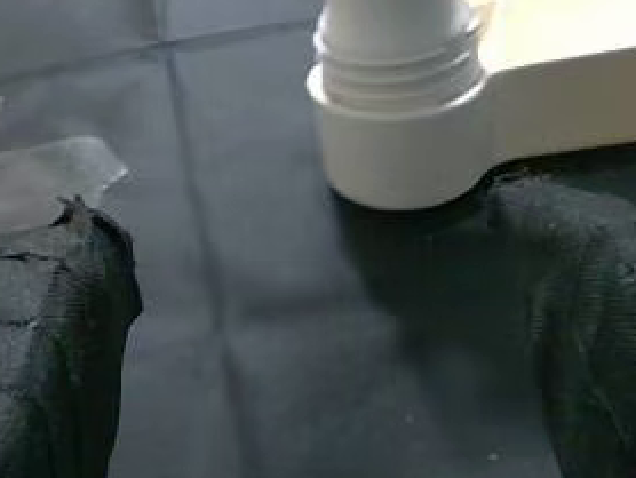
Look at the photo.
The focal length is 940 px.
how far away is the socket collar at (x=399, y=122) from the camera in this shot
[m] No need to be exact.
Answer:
about 0.26m
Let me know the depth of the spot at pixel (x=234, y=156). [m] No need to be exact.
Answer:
about 0.32m
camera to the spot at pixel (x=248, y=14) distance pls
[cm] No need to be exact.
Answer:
about 43cm
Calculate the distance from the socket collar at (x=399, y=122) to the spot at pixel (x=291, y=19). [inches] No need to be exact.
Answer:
about 7in
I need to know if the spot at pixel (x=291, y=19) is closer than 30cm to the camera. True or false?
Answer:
false
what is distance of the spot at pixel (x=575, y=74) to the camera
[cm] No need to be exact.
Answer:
about 27cm
